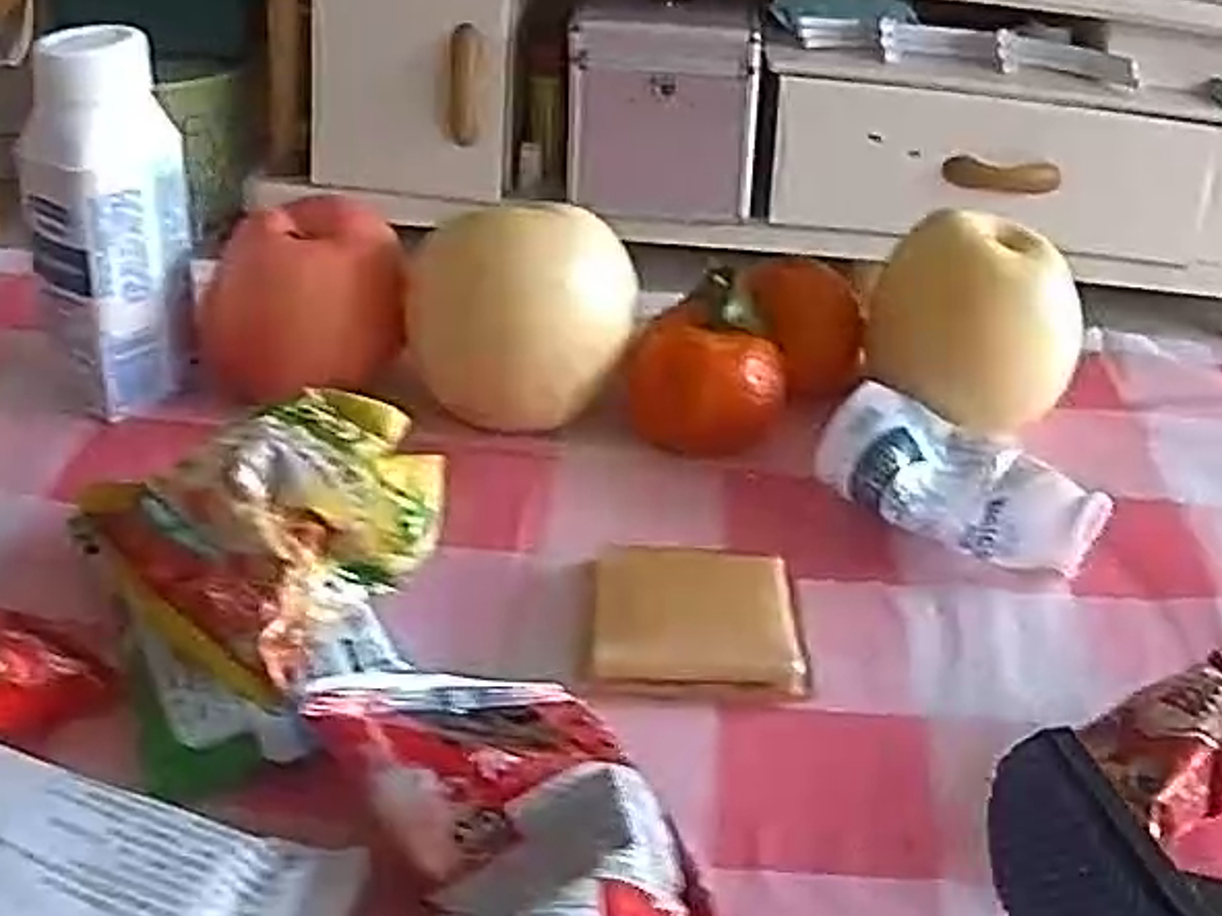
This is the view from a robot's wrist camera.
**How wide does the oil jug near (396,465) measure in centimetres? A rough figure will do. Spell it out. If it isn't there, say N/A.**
N/A

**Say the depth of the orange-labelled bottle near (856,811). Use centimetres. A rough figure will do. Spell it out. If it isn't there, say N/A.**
N/A

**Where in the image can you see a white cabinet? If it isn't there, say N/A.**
(912,112)

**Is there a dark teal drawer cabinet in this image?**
no

